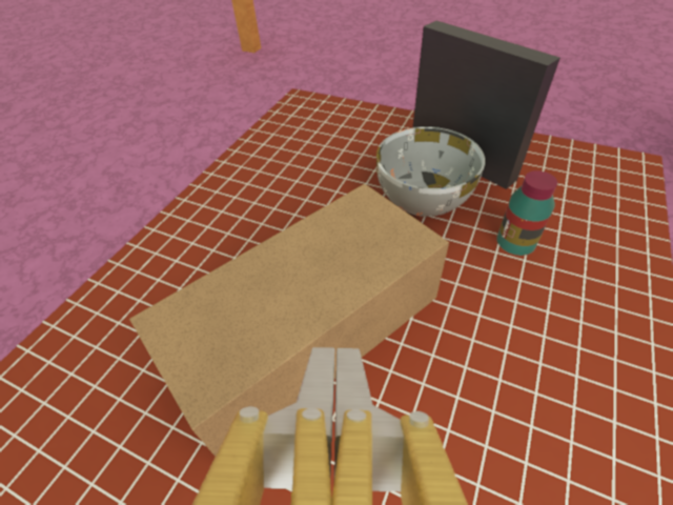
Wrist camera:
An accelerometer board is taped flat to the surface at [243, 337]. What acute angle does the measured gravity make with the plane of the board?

around 90°

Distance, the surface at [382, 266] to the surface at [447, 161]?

around 25.0 centimetres

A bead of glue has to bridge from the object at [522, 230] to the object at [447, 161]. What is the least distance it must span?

around 4.0 centimetres

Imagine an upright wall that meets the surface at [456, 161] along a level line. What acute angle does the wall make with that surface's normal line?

around 69°

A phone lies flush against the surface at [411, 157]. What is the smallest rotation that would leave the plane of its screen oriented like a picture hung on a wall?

around 25°

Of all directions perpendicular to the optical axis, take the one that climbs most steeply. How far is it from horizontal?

around 42°

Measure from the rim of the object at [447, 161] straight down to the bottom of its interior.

around 6.3 centimetres

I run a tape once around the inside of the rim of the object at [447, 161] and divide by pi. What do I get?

around 11.8 centimetres

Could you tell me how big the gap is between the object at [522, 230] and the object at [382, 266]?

around 10.6 centimetres

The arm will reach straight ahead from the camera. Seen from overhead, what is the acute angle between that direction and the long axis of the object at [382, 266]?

around 53°

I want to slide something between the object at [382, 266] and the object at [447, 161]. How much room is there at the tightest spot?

around 4.4 centimetres

